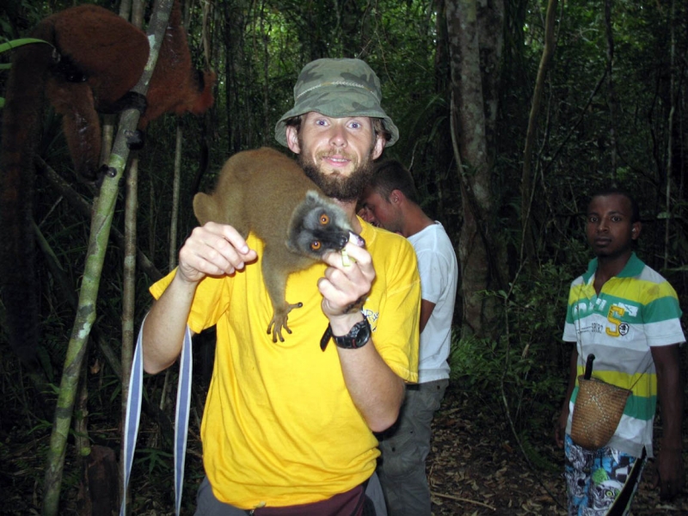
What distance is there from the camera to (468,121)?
479 centimetres

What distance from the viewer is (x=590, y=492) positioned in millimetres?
2889

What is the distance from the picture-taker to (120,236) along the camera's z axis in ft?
10.6

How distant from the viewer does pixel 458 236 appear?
598 cm

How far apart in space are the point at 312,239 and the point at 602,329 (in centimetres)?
187

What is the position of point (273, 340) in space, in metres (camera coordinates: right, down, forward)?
(-0.24, 0.28, 1.81)

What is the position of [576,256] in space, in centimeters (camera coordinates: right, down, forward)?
(210, -1, 480)

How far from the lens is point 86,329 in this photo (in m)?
1.93

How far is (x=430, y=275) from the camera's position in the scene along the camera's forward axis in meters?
3.37

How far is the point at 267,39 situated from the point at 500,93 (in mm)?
2408

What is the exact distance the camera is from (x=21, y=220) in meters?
1.79

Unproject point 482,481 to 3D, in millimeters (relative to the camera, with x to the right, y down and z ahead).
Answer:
(1247, 2016, 4797)

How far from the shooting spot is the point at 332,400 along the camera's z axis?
1.75m

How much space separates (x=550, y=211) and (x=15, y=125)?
4.88m

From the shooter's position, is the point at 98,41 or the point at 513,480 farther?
the point at 513,480

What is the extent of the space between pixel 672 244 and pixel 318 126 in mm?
5056

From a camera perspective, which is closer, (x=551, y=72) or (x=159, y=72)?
(x=159, y=72)

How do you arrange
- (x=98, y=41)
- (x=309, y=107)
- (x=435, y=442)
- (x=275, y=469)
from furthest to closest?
(x=435, y=442) → (x=98, y=41) → (x=309, y=107) → (x=275, y=469)

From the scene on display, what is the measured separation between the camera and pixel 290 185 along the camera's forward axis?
2.53 m

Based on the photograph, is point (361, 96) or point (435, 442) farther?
point (435, 442)

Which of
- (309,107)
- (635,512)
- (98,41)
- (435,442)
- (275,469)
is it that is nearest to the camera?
(275,469)

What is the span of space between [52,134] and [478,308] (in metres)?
3.86

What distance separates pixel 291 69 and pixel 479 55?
10.6 ft
